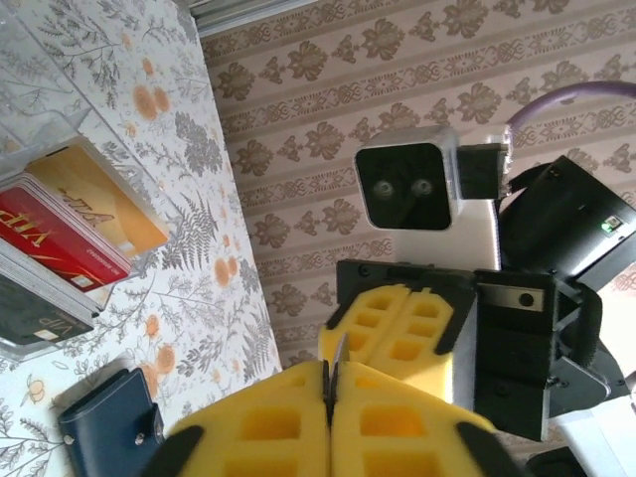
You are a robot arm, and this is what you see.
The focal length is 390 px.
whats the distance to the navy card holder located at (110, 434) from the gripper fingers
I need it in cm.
27.4

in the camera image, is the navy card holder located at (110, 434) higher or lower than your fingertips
lower

